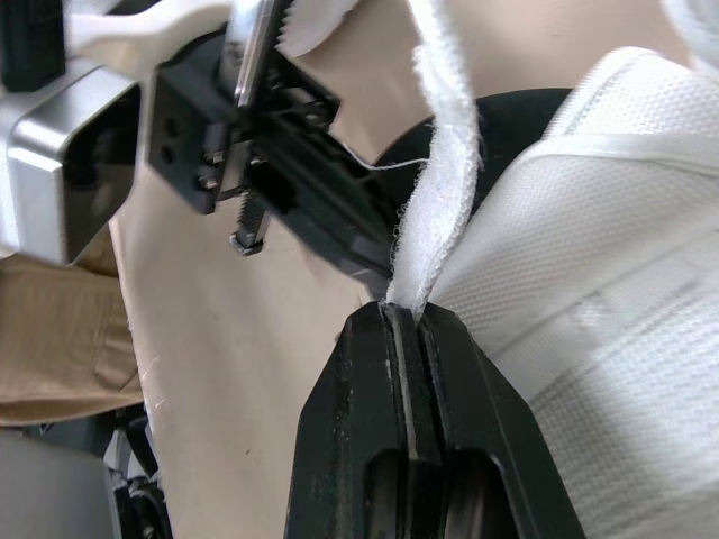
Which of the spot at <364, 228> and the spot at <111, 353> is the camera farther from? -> The more distant is the spot at <111, 353>.
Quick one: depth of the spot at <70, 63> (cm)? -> I'd estimate 10.7 cm.
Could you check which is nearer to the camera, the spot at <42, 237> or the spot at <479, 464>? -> Going with the spot at <479, 464>.
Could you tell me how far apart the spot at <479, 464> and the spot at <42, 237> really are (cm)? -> Close to 11.2 cm.
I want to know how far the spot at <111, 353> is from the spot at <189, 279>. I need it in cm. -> roughly 49.3 cm
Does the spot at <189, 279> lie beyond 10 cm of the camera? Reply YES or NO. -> YES
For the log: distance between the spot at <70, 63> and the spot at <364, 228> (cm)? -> It's about 8.5 cm.
